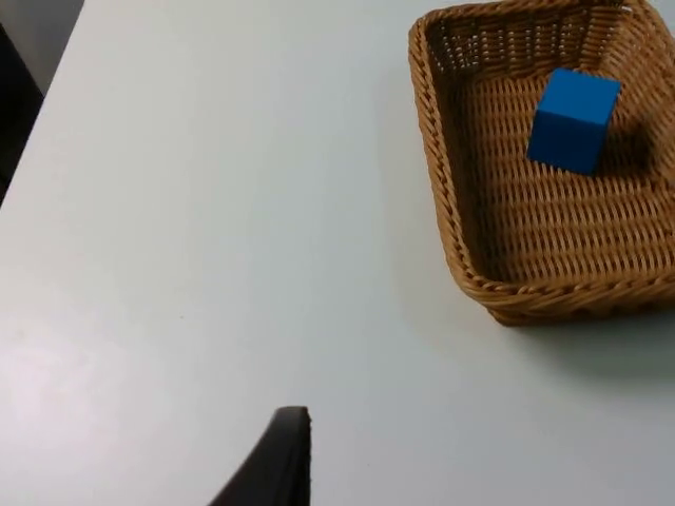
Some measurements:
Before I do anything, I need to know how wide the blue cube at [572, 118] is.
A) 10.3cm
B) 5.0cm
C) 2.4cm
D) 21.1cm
B)
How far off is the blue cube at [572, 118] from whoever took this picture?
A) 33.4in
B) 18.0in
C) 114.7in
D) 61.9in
B)
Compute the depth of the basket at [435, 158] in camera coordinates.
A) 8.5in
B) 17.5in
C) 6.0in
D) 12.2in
B)
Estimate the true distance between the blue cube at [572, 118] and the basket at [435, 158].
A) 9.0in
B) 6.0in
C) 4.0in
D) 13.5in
C)
